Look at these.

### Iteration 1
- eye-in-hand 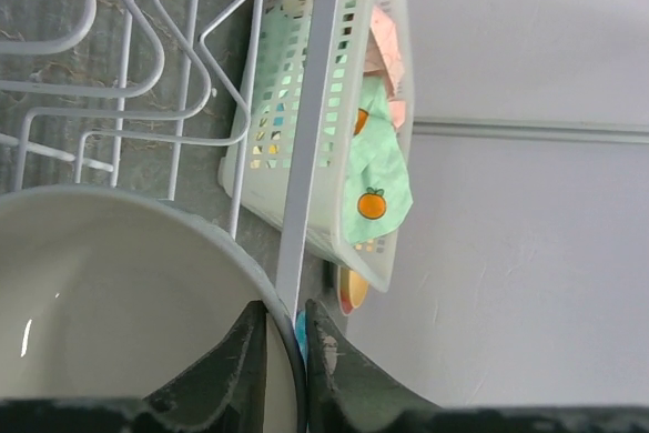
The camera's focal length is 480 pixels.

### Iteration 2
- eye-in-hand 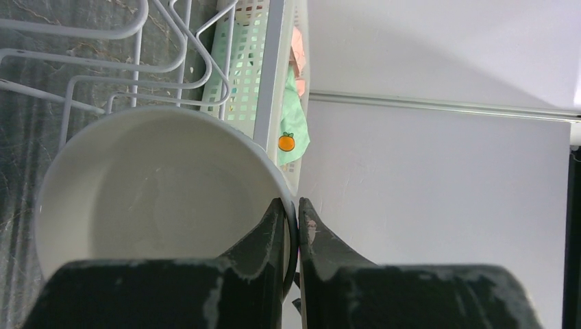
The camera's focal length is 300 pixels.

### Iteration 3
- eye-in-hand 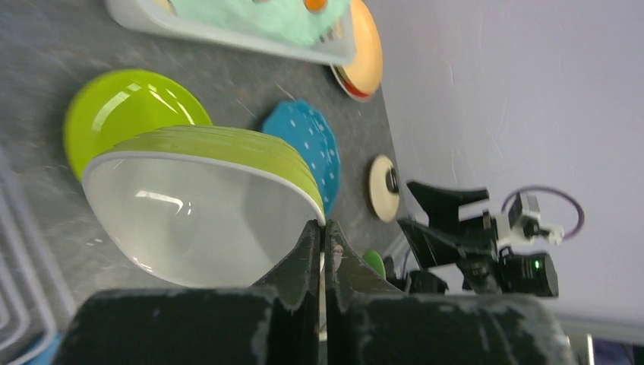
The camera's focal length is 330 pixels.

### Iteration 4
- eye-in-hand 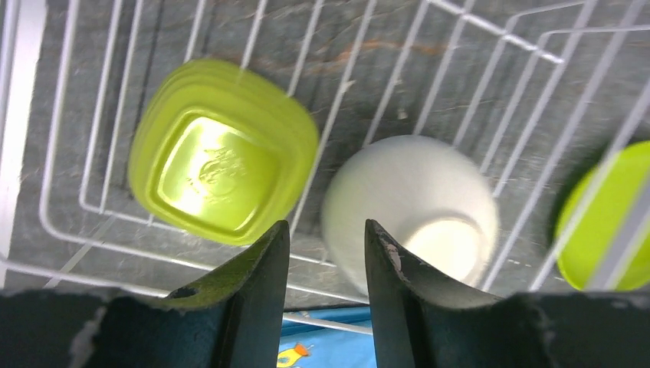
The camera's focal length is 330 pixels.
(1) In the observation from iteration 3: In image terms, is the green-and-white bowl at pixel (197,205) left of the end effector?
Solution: Yes
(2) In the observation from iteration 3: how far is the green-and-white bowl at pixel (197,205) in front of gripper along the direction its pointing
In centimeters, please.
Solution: Approximately 2.5 cm
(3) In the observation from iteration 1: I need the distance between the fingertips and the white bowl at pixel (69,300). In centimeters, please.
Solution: Approximately 7.1 cm
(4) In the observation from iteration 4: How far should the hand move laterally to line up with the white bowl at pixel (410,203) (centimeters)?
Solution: 4.6 cm to the right
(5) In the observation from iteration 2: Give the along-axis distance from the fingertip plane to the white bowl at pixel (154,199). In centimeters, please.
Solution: Approximately 0.8 cm
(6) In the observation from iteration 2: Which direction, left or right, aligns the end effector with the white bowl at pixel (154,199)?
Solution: Left
